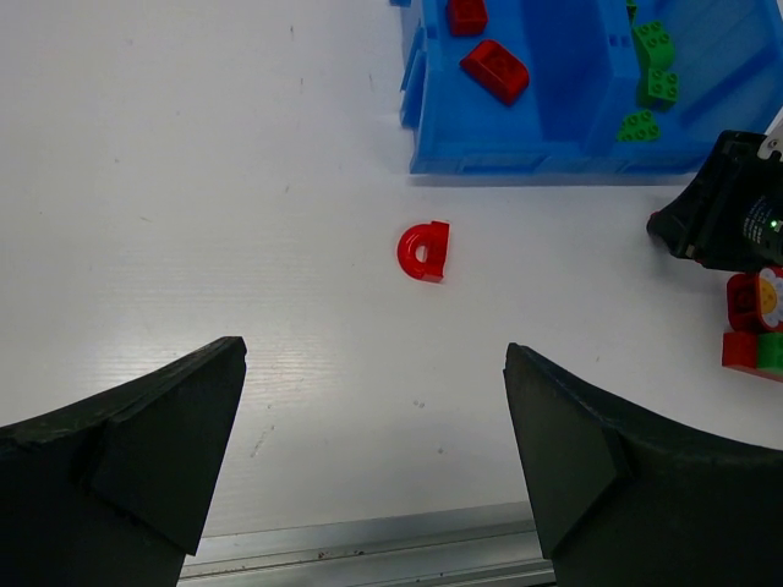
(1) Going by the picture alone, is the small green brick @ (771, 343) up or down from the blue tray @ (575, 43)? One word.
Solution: down
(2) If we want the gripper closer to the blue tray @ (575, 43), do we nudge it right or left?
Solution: right
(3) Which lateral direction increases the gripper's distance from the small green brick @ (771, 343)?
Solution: left
